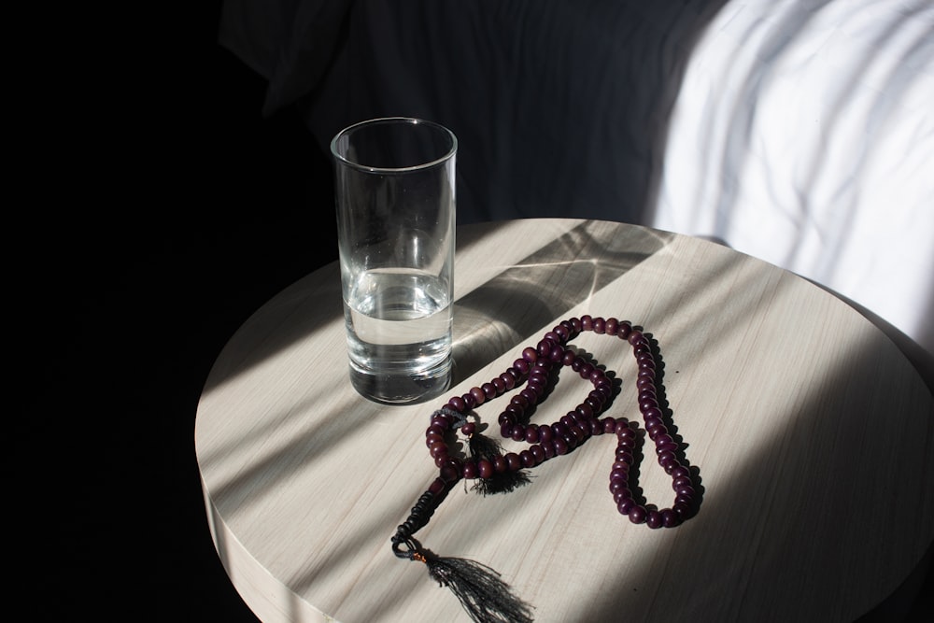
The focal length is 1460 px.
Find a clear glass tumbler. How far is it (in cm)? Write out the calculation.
Position in the image: (398, 255)
Opposite edges: (392, 118), (401, 401)
Apparent size = √((401 − 392)² + (401 − 118)²) = 283 px
Physical size ≈ 15.0 cm
Depth = focal length × physical size ÷ apparent size = 1460 × 15.0 ÷ 283 = 77.4 cm
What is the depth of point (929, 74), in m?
0.960
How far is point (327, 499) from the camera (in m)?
0.731
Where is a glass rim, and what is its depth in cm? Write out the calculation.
Position in the image: (394, 121)
Opposite edges: (331, 146), (457, 142)
Apparent size = √((457 − 331)² + (146 − 142)²) = 126 px
Physical size ≈ 6.6 cm
Depth = focal length × physical size ÷ apparent size = 1460 × 6.6 ÷ 126 = 76.5 cm
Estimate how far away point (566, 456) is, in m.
0.758
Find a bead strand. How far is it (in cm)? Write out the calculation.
Position in the image: (569, 423)
Opposite edges: (432, 414), (677, 444)
Apparent size = √((677 − 432)² + (444 − 414)²) = 247 px
Physical size ≈ 13.0 cm
Depth = focal length × physical size ÷ apparent size = 1460 × 13.0 ÷ 247 = 76.8 cm
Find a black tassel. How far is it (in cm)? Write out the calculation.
Position in the image: (497, 479)
Opposite edges: (472, 434), (509, 491)
Apparent size = √((509 − 472)² + (491 − 434)²) = 68 px
Physical size ≈ 3.5 cm
Depth = focal length × physical size ÷ apparent size = 1460 × 3.5 ÷ 68 = 75.1 cm
